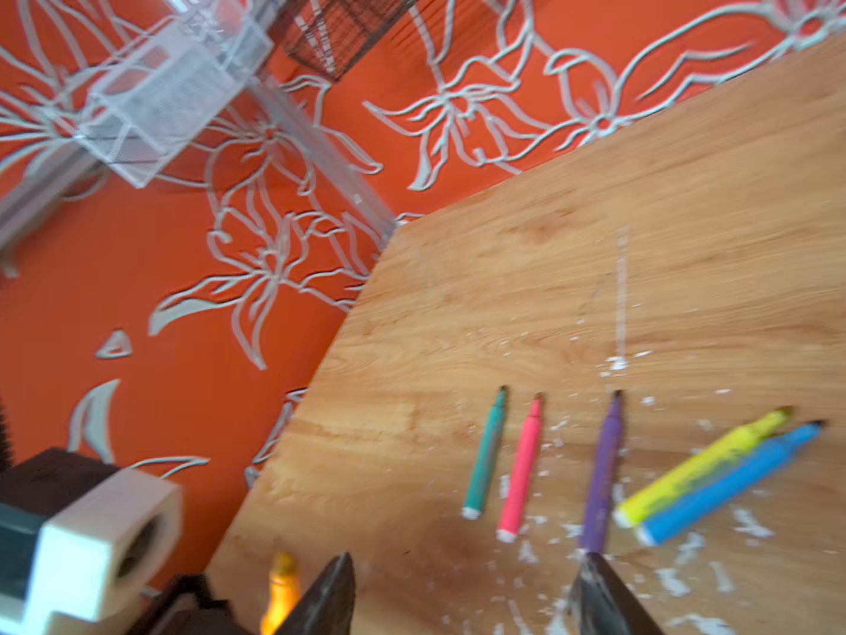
Q: Compare the green pen seen at 484,456 and the yellow pen seen at 706,470: which one is farther from the gripper's fingertips?
A: green pen
Q: Would the purple pen seen at 603,476 have to move left to line up with the gripper? Yes or no?
A: yes
Q: Right or left — which way should the gripper go to line up with the pink pen seen at 520,473?
A: right
